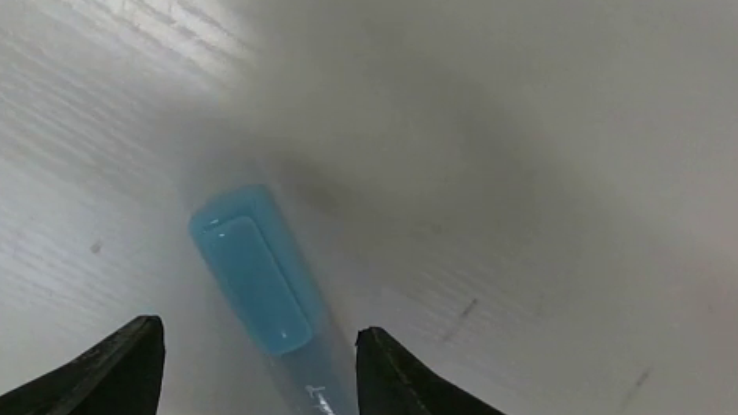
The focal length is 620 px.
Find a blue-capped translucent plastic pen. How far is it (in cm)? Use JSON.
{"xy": [244, 239], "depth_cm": 16.2}
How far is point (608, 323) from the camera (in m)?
0.19
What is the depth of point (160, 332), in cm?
14.9
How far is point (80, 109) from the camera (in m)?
0.17
